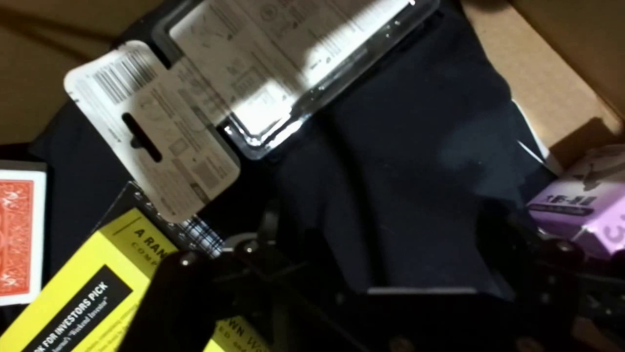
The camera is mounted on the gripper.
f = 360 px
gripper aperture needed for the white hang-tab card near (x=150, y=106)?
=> 5.6 cm
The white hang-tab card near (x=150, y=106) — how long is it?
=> 8.7 cm
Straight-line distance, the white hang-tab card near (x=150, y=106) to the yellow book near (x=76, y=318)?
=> 12.3 cm
